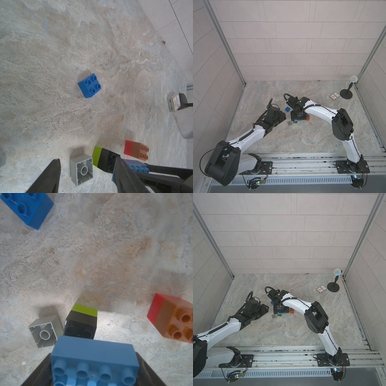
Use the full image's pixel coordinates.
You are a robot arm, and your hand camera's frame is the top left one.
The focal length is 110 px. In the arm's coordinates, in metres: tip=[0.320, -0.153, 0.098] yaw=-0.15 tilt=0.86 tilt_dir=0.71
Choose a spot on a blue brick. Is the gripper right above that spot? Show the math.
Blue brick: pixel (90, 85)
Going straight down, the gripper lands at: (54, 144)
Offset right in the image ≈ 0.053 m
Offset up in the image ≈ 0.089 m
Image right, in the arm's axes = (cos(yaw), sin(yaw)) = (cos(-0.15), sin(-0.15)) = (0.989, -0.149)
Image up, in the arm's axes = (-sin(yaw), cos(yaw)) = (0.149, 0.989)
Move = offset right × image right + offset up × image up = 0.053 × (0.989, -0.149) + 0.089 × (0.149, 0.989) = (0.066, 0.080) m
Goal = tip + move = (0.320, -0.153) + (0.066, 0.080) = (0.386, -0.073) m
Length of the move = √(0.066² + 0.080²) = 0.104 m
Lined up (within 0.02 m)? 0.104 ≥ 0.02, so no
